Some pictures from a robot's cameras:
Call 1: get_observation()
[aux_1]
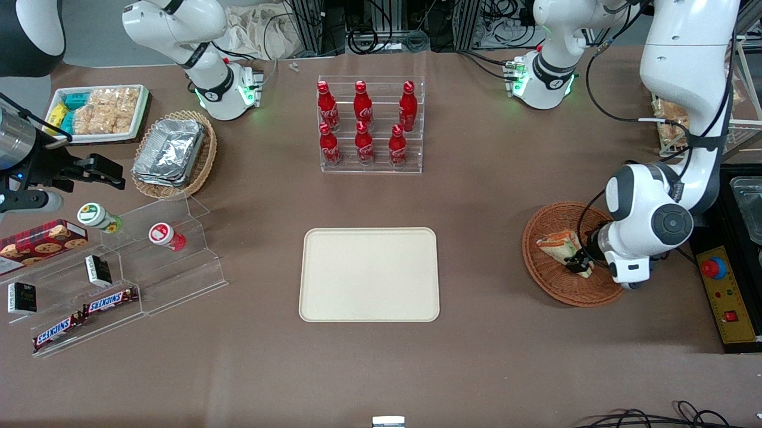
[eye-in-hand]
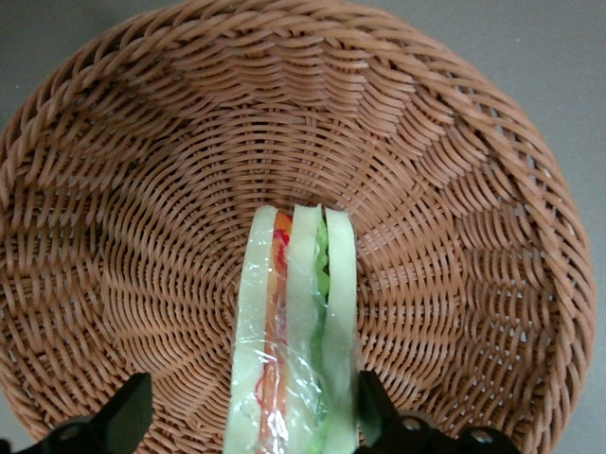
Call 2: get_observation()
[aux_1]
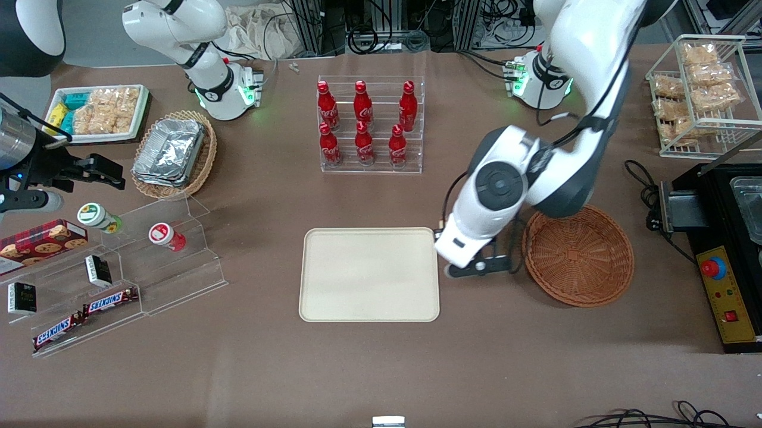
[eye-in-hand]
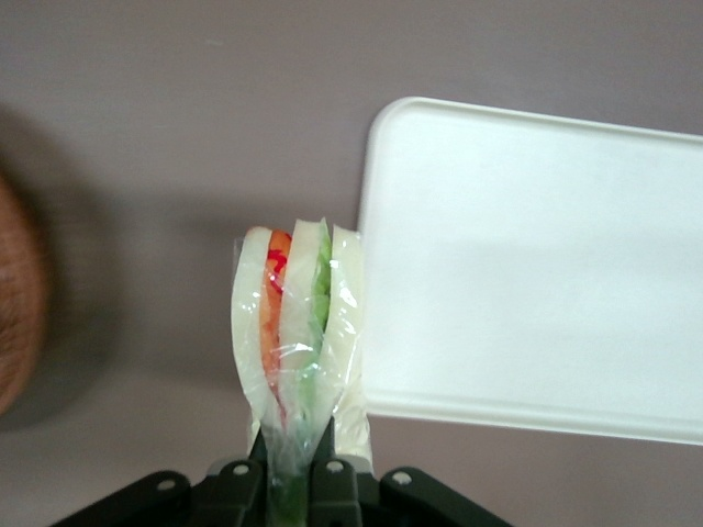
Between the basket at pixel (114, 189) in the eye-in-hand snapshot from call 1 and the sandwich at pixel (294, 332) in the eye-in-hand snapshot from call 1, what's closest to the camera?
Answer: the sandwich
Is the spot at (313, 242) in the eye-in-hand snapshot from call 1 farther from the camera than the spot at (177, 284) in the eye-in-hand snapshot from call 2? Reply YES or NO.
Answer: NO
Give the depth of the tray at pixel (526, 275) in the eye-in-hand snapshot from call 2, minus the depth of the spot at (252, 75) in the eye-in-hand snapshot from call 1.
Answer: 0.192 m
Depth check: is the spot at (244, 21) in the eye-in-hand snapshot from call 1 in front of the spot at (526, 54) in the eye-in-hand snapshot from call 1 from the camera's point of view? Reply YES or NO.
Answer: YES
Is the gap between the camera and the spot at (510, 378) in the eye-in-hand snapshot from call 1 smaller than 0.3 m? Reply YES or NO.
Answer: YES
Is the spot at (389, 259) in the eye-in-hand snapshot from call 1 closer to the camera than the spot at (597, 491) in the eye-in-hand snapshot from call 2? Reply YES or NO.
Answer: YES
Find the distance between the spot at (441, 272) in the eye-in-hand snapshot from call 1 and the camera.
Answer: 0.196 m
